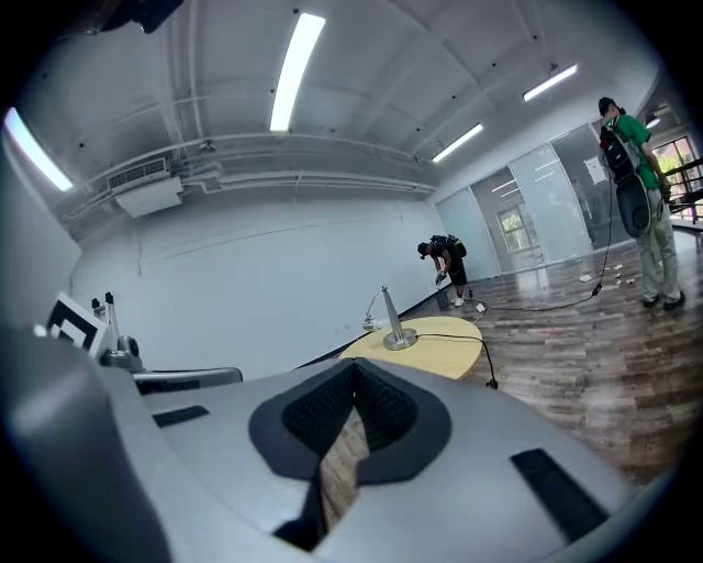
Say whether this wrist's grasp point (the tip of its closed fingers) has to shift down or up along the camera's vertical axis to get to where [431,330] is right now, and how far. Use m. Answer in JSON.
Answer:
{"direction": "down", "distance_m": 0.191}

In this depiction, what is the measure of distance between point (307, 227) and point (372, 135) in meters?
2.497

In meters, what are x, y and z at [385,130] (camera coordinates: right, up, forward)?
(0.700, 3.113, 2.814)

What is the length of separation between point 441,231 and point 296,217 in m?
3.941

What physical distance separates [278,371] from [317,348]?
68.2cm

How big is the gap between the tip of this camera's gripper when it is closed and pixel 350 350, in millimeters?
741

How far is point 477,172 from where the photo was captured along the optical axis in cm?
308.6

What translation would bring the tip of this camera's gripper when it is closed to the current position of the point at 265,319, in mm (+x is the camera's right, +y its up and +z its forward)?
(-1238, -563, 2070)

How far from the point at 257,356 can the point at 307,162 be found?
3.416 m

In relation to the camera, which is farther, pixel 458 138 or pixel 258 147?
pixel 458 138

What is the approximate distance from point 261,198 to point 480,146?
497.3cm

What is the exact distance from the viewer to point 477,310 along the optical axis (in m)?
2.178

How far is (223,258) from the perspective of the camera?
2058 mm

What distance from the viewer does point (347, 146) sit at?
2.940 meters

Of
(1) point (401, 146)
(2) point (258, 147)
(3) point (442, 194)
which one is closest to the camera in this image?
(2) point (258, 147)

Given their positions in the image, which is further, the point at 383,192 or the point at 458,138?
the point at 383,192

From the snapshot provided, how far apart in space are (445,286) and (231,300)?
185.29 inches

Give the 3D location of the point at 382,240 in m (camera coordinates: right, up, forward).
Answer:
(0.654, 0.773, 3.448)

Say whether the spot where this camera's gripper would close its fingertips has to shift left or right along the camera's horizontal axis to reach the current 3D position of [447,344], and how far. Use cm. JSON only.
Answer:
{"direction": "right", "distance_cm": 34.9}

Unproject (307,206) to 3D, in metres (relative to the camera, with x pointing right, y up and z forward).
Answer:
(-0.821, 1.281, 2.827)

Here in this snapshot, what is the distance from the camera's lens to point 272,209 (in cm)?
253.1

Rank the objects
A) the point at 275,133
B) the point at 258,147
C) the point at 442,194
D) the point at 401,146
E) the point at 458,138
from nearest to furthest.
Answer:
1. the point at 275,133
2. the point at 258,147
3. the point at 458,138
4. the point at 401,146
5. the point at 442,194

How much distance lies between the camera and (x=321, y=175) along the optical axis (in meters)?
2.402

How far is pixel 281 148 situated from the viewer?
6.890ft

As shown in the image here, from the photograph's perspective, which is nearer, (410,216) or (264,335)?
(264,335)

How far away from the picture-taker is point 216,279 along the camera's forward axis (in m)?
1.969

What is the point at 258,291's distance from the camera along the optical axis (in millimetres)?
2211
